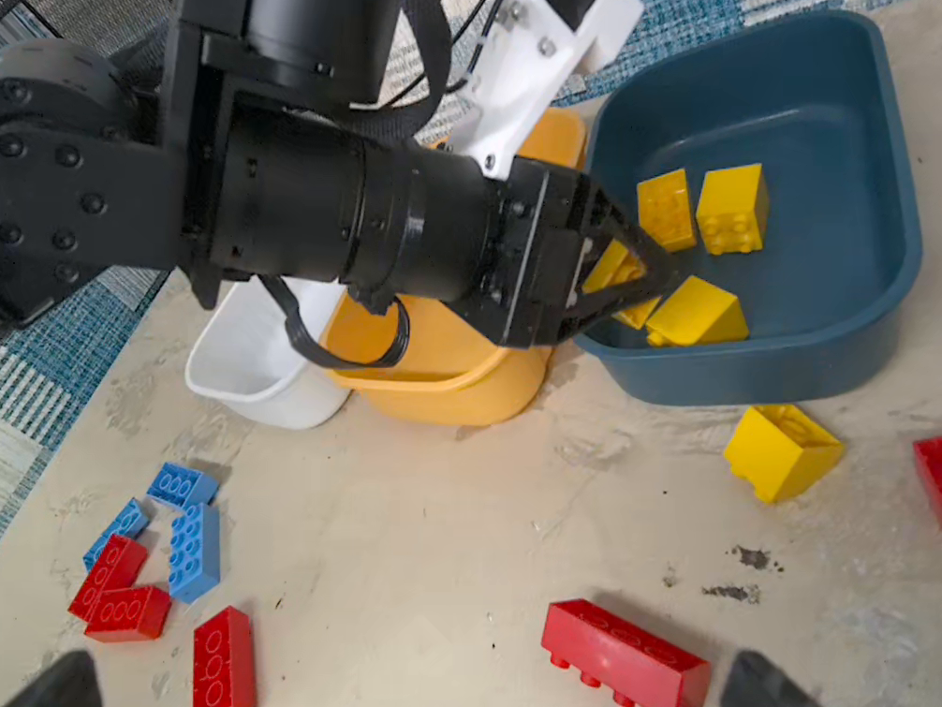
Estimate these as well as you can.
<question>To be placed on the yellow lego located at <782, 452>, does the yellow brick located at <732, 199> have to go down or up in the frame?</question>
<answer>down</answer>
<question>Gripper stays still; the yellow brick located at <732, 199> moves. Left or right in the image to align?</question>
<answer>left</answer>
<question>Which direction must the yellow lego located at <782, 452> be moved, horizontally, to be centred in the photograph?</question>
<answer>left</answer>
